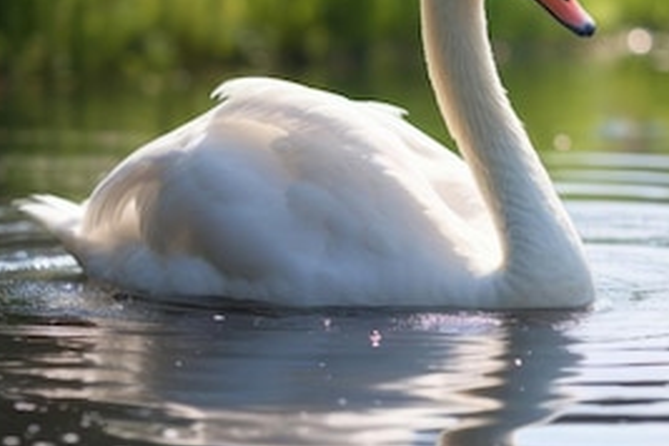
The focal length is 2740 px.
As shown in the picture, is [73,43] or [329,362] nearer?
[329,362]

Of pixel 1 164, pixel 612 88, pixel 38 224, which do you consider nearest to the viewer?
pixel 38 224

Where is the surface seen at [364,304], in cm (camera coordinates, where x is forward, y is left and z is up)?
(727, -8, -22)

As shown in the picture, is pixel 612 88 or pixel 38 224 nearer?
pixel 38 224

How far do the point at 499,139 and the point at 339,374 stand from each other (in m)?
1.58

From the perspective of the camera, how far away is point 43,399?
5953 mm

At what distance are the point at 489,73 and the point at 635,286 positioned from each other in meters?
0.74

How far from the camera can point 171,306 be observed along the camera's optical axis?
24.7ft

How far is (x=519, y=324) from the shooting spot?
7.14 meters

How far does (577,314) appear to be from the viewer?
732 centimetres

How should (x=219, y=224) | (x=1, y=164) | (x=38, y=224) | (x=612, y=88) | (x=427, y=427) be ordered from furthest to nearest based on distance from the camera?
(x=612, y=88) > (x=1, y=164) > (x=38, y=224) > (x=219, y=224) > (x=427, y=427)

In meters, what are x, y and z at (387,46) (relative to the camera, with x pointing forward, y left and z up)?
(19.63, -0.38, 1.26)

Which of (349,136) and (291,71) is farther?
(291,71)

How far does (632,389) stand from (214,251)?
5.58 ft

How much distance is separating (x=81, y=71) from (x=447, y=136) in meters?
4.59

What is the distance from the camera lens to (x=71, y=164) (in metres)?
11.3

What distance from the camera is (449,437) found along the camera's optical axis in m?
5.54

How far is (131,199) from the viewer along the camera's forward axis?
26.4 ft

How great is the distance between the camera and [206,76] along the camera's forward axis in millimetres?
17631

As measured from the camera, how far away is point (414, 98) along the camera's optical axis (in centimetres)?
1508

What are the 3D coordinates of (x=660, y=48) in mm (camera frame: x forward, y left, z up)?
(22163, -2642, 1413)

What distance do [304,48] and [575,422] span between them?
13308 millimetres

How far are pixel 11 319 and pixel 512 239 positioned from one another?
1.34 metres
